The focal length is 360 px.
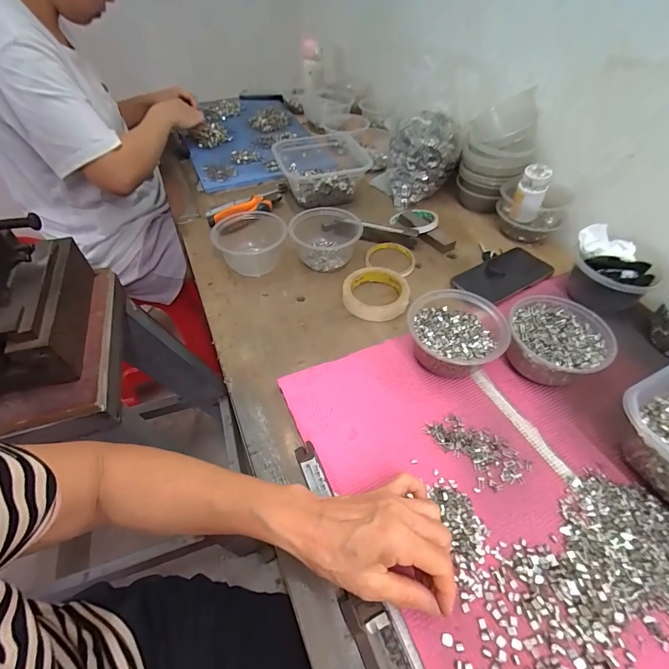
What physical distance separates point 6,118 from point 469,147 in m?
0.824

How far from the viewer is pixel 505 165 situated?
2.144ft

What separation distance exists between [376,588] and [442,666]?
3.25 inches

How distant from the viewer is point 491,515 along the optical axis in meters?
0.345

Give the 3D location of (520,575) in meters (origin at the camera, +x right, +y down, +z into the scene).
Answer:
(0.160, 0.206, 0.311)

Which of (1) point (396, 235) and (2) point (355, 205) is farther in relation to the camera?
(2) point (355, 205)

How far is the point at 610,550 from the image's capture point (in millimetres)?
320

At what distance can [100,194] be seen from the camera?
746 millimetres

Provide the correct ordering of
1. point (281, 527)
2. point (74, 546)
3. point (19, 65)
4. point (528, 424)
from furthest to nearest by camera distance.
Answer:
point (74, 546), point (19, 65), point (528, 424), point (281, 527)

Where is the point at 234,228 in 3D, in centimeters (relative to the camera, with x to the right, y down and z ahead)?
(-17.8, -18.9, 64.6)

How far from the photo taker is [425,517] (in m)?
0.301

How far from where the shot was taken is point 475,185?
68.0cm

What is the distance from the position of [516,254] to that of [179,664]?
788 mm

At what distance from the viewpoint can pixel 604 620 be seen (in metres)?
0.290

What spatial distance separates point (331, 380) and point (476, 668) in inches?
11.03

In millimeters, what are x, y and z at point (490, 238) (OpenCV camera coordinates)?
(288, -177, 667)

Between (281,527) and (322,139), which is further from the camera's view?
(322,139)

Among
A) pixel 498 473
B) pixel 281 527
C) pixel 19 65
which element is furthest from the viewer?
pixel 19 65

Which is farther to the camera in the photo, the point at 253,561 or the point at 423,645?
the point at 253,561

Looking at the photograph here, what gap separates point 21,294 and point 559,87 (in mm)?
843

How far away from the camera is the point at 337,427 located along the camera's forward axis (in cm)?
40.5

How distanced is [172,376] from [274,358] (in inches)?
19.82

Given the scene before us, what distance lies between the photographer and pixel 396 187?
28.10 inches
